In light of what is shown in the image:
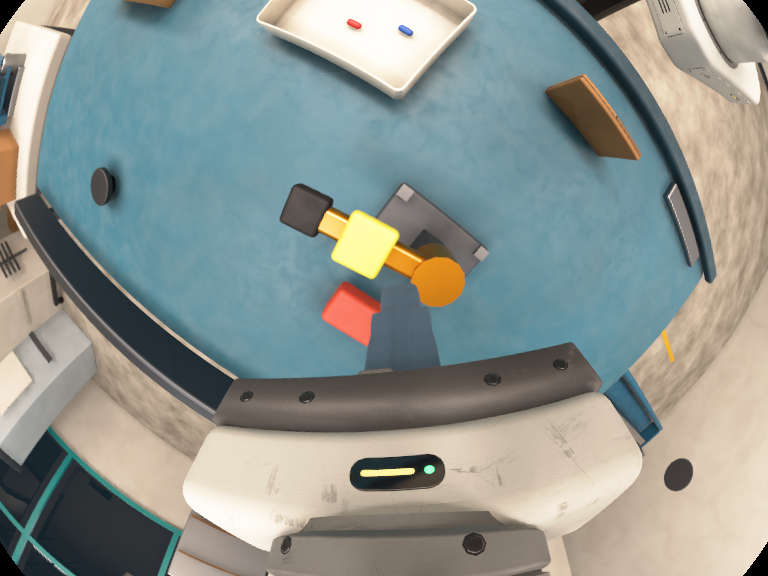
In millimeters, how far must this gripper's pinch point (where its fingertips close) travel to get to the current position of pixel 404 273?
97

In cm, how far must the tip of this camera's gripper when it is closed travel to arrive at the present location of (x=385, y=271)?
23.5

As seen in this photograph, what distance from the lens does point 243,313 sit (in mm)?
439

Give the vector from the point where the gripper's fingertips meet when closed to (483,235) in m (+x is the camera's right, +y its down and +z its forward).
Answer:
(0.129, -0.080, 0.203)

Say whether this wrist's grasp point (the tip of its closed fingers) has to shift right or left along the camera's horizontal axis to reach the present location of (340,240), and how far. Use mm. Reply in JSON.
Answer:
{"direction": "left", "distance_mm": 47}

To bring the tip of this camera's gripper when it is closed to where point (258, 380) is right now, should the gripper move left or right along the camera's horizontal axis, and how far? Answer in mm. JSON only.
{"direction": "left", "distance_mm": 50}

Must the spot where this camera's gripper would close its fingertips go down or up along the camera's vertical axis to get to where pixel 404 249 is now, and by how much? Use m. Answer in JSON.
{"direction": "up", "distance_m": 0.042}

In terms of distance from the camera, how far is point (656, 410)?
192.6cm

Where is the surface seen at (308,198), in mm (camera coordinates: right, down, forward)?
(-66, -78, 228)

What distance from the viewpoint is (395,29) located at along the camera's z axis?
244 mm

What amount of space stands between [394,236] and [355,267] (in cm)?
4.4

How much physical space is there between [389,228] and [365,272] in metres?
0.044

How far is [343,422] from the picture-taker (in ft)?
0.202

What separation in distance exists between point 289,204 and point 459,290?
177 mm

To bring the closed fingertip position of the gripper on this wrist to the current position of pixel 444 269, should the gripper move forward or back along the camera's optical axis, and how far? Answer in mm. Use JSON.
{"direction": "forward", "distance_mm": 87}

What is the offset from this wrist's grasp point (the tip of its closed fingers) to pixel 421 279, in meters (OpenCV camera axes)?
(0.024, -0.015, 0.092)

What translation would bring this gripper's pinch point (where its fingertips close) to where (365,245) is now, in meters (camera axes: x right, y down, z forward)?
(-0.026, -0.043, 0.069)

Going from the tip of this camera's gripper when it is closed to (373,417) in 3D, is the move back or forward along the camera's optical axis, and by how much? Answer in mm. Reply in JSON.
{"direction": "back", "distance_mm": 101}

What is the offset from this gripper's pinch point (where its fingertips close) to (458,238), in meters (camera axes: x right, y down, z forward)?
(0.088, -0.072, 0.190)

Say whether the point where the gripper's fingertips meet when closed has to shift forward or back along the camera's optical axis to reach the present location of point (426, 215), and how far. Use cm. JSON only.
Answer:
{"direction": "forward", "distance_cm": 17.9}
